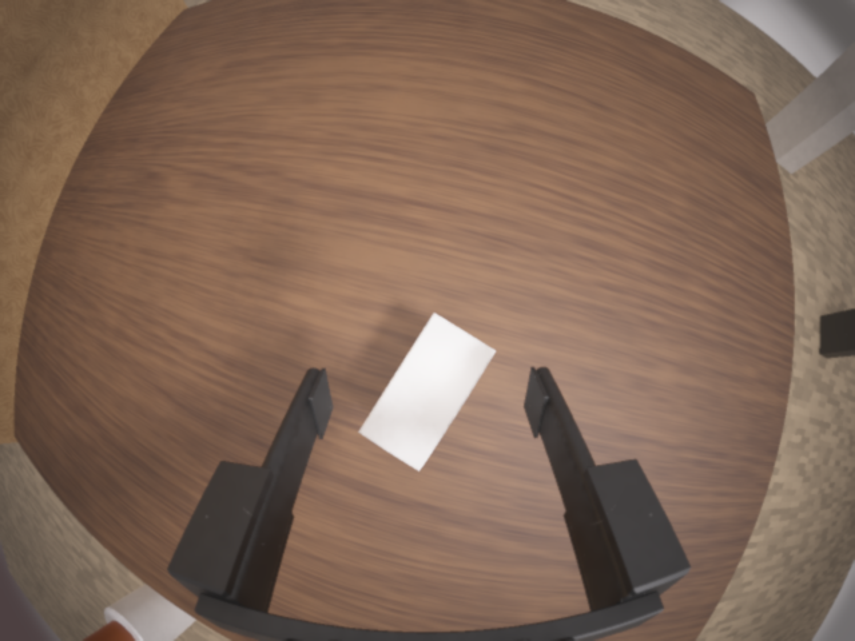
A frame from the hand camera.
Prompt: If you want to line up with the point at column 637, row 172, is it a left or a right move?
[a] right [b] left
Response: [a] right

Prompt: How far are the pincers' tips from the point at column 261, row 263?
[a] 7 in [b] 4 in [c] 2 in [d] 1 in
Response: [a] 7 in

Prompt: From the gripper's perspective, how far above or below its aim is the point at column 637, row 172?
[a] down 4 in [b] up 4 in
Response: [b] up 4 in

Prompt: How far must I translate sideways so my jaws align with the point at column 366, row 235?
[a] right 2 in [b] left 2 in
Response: [b] left 2 in

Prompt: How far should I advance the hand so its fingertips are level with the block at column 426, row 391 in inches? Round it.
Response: 1 in

